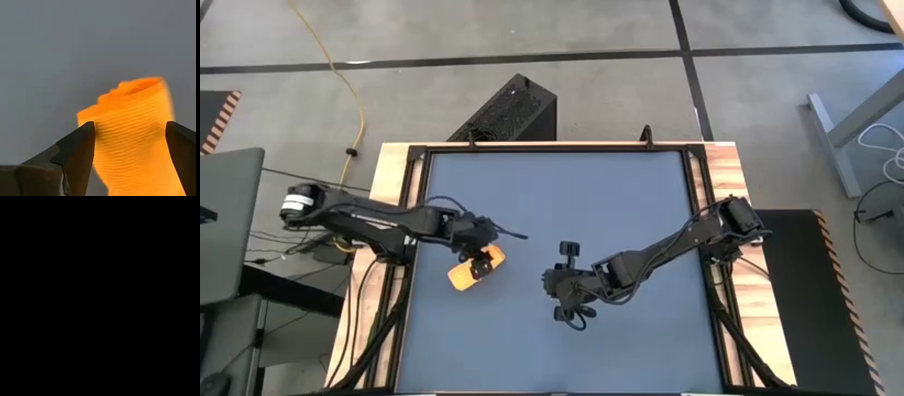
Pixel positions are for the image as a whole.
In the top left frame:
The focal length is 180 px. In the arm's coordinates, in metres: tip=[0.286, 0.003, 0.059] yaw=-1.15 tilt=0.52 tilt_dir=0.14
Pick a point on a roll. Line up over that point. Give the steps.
Roll: at (134, 136)
Spot straight below the gripper: (130, 130)
Offset right in the image ≈ 0.001 m
Offset up in the image ≈ -0.004 m
Image right, in the arm's axes = (cos(yaw), sin(yaw)) = (cos(-1.15), sin(-1.15)) = (0.408, -0.913)
Image up, in the arm's axes = (-sin(yaw), cos(yaw)) = (0.913, 0.408)
Move = offset right * image right + offset up * image up = 0.001 * (0.408, -0.913) + (-0.004) * (0.913, 0.408) = (-0.003, -0.003) m
Target = tip + move = (0.286, 0.003) + (-0.003, -0.003) = (0.283, 0.000) m
Distance to move = sqrt((-0.003)^2 + (-0.003)^2) = 0.004 m
Lined up to begin with (within 0.02 m)? 0.004 < 0.02, so yes
